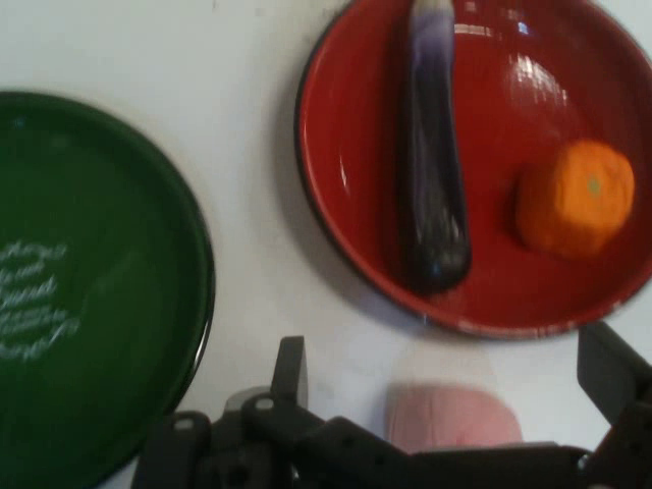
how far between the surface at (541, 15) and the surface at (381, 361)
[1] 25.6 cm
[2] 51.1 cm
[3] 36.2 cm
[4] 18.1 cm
[1]
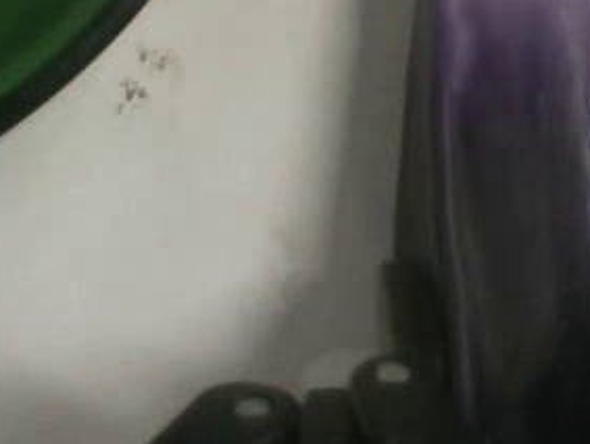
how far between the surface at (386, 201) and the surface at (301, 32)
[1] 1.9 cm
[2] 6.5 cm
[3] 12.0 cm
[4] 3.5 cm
[4]
